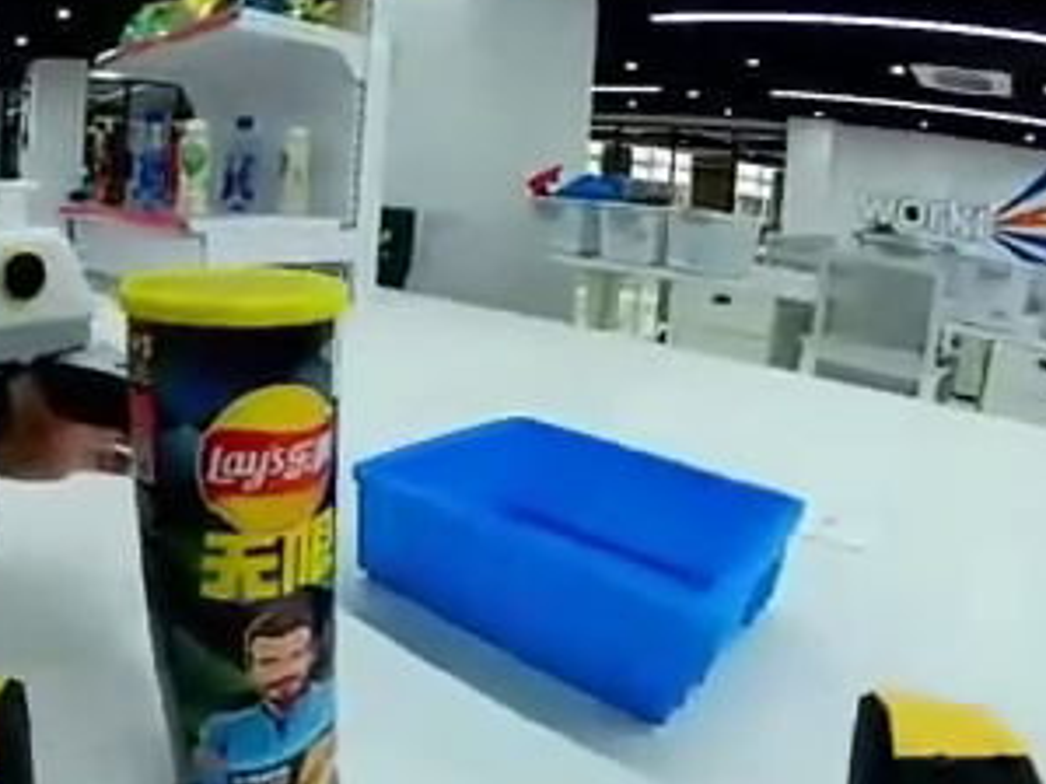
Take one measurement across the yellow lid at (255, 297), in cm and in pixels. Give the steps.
Physical span ~ 6.2 cm
Opposite edges: (120, 297), (344, 297)
Span in the image = 344 - 120 = 224 px
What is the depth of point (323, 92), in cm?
143.2
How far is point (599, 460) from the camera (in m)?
0.501
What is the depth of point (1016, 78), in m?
4.450
